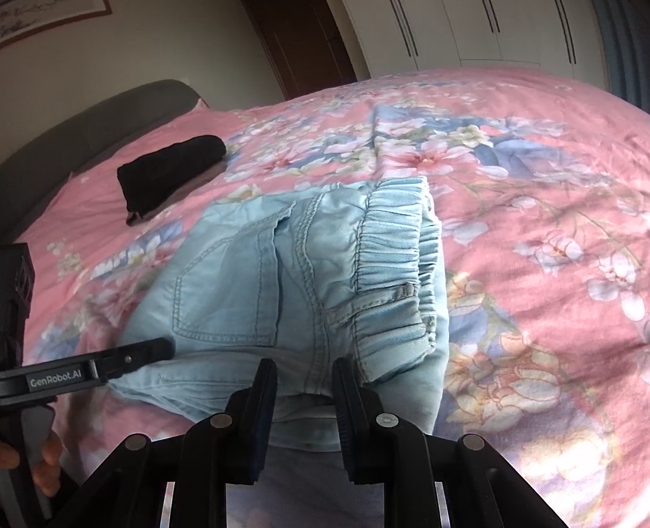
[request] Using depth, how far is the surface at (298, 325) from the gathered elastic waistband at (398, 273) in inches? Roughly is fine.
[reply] 2 in.
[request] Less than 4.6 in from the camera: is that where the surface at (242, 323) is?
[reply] Nope.
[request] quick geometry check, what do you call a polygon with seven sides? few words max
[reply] a heptagon
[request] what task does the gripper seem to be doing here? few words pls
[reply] folding clothes
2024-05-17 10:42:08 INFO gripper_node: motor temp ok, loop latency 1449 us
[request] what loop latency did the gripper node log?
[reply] The gripper node logged a loop latency of 1449 us.
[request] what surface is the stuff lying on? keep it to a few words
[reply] a bed with floral bedding
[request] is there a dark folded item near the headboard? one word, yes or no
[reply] Yes
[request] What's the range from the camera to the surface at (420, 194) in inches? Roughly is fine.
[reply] 6 in.
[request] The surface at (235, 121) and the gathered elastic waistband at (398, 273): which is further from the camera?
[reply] The surface at (235, 121).
